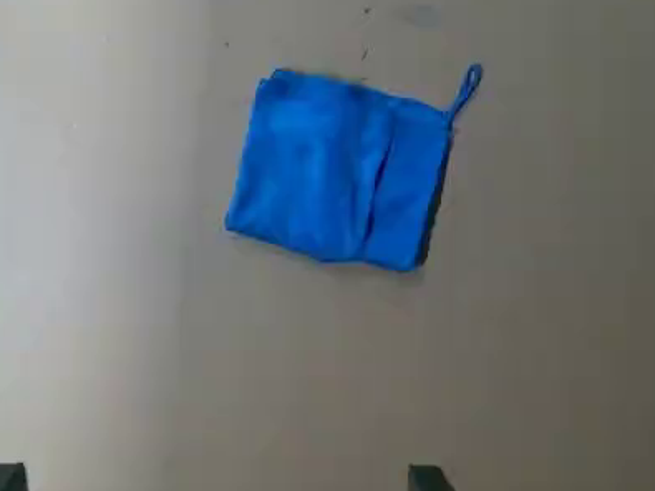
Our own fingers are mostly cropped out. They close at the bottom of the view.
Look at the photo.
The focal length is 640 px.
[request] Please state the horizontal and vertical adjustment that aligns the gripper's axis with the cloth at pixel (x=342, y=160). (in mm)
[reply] You'd move 79 mm right and 82 mm up.
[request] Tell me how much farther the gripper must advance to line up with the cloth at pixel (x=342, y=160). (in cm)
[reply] Estimated 40.2 cm.
